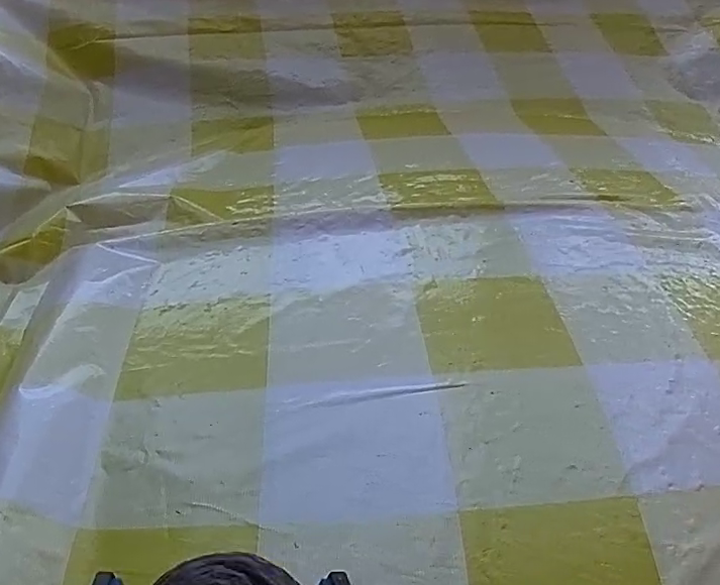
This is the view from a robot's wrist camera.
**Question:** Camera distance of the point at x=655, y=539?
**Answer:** 15.6 centimetres

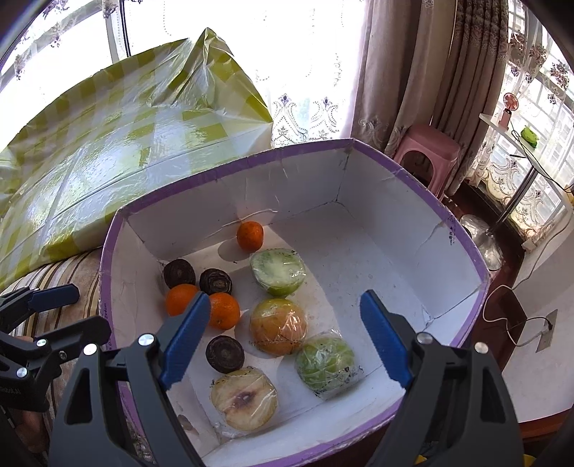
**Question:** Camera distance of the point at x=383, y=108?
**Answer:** 80.0 centimetres

